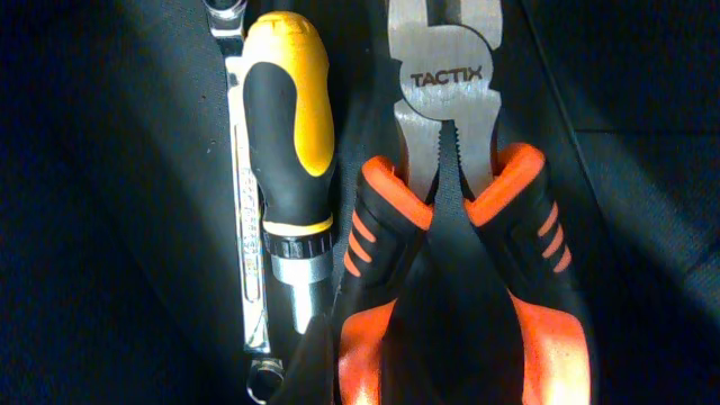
- range the thin silver wrench at [243, 203] to the spot at pixel [349, 62]: 64 mm
- distance from camera to the spot at pixel [349, 62]: 131 mm
- the thin silver wrench at [243, 203] depth estimate: 135 mm
- the spot at pixel [423, 360] camera range: 155 mm
- distance the spot at pixel [548, 325] to the spot at pixel [423, 360]: 91 mm
- less depth (the spot at pixel [230, 97] vs the spot at pixel [548, 325]): the spot at pixel [548, 325]
